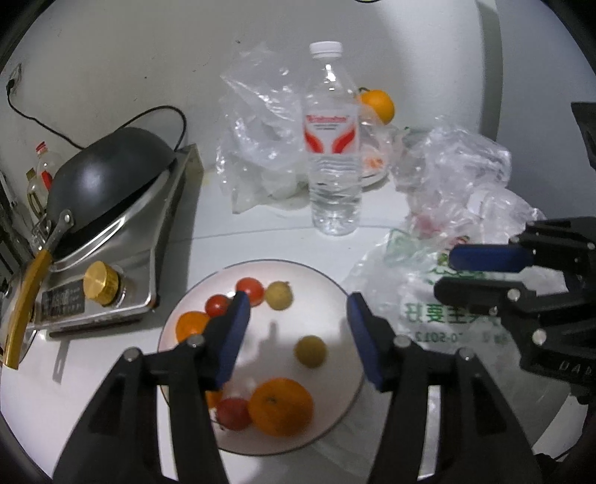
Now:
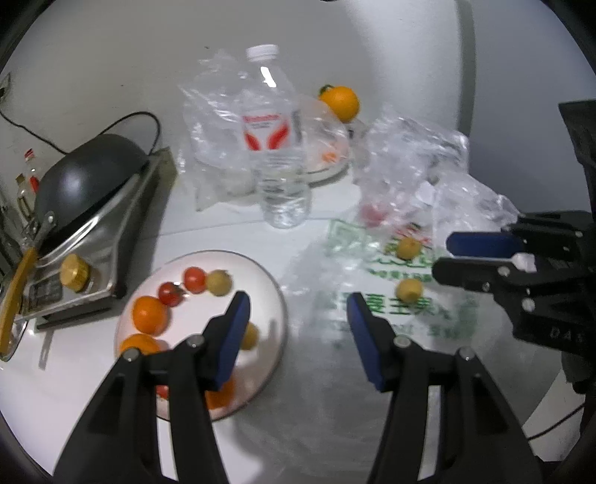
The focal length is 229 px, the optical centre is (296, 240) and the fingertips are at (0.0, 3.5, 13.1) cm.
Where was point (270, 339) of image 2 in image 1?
[342, 355]
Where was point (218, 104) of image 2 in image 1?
[271, 99]
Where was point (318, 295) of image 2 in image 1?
[382, 307]
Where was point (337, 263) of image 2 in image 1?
[398, 274]
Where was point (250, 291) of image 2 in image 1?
[315, 304]
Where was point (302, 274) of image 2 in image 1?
[364, 285]
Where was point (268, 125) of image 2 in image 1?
[334, 127]
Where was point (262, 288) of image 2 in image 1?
[331, 301]
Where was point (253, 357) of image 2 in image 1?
[322, 373]
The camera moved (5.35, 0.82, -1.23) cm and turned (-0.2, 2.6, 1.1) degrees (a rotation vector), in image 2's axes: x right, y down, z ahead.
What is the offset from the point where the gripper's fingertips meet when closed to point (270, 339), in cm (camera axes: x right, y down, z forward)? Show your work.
In image 1: (342, 355)
Lens distortion: too large to triangulate
Estimated depth ≈ 17.1 cm
Right of the camera ≈ -2.1 cm
Down from the camera ≈ 8.0 cm
From the fingertips = (right, down, depth) − fingertips = (-2.1, 8.0, 17.1) − (0.0, 3.5, 13.1) = (-2.1, 4.5, 4.0) cm
Between the fingers? no
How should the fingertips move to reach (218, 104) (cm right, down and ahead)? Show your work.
In image 1: (271, 99)
Lens distortion: too large to triangulate
Estimated depth ≈ 23.2 cm
Right of the camera ≈ -9.5 cm
Down from the camera ≈ -16.8 cm
From the fingertips = (right, down, depth) − fingertips = (-9.5, -16.8, 23.2) − (0.0, 3.5, 13.1) = (-9.5, -20.3, 10.1) cm
Between the fingers? no
